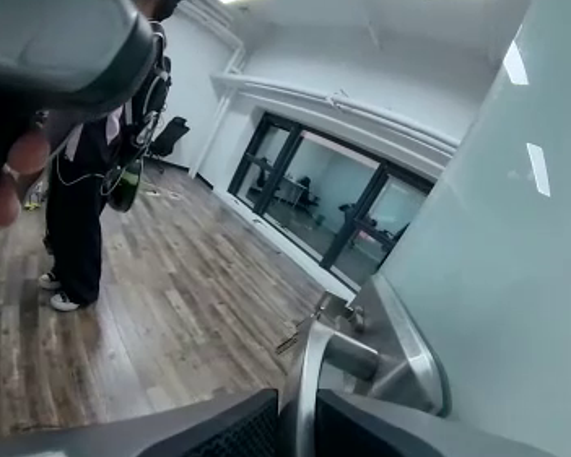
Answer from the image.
distance from camera to the curved lever @ (306, 413): 0.08 m.
foreground pick, the spot at (246, 57) vs the spot at (122, 122): The spot at (122, 122).
the spot at (116, 329) distance from lens: 1.08 m.
depth of the spot at (183, 356): 1.14 m.
